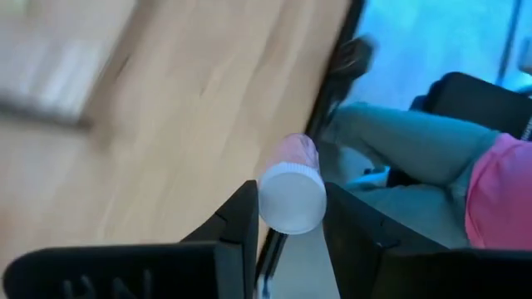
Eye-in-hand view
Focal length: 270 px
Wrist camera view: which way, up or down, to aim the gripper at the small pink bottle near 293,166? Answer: up
